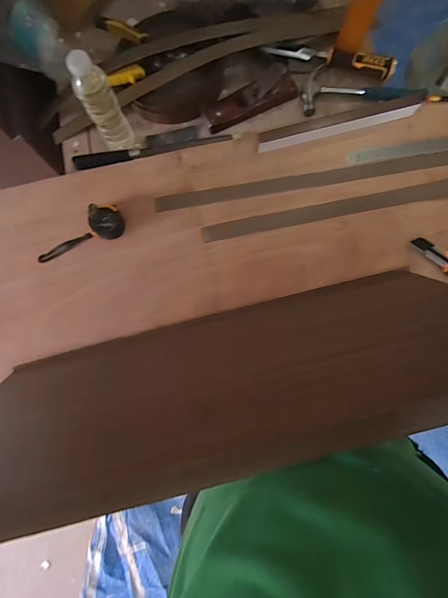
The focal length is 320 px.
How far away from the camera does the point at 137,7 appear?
2.213 ft

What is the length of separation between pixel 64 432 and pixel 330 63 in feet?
2.976

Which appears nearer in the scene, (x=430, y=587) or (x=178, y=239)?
(x=430, y=587)

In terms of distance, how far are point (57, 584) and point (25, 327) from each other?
1.318 metres

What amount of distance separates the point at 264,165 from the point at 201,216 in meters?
0.158

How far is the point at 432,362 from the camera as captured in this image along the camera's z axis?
1.303 feet

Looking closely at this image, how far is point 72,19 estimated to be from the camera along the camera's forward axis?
0.654 metres

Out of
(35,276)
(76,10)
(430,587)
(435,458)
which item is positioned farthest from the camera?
(435,458)

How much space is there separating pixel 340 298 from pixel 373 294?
48 millimetres

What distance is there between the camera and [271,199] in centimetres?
63.7

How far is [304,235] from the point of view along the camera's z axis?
58.2 cm

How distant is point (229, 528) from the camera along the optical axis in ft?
0.827

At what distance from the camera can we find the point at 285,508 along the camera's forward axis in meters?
0.244

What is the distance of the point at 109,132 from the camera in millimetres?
569

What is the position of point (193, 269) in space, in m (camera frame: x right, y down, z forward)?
(-0.057, -0.054, 0.591)

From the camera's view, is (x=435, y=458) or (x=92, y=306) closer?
(x=92, y=306)

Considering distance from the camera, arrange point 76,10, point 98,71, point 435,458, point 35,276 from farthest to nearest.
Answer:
point 435,458, point 76,10, point 35,276, point 98,71

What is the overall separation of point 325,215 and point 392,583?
58.2cm

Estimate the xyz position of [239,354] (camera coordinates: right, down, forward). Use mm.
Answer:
(25, 89, 509)

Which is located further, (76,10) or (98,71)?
(76,10)

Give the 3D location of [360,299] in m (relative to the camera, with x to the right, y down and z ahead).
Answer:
(0.205, 0.001, 0.478)

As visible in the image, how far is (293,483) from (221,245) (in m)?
0.419

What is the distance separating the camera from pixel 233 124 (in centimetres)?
62.9
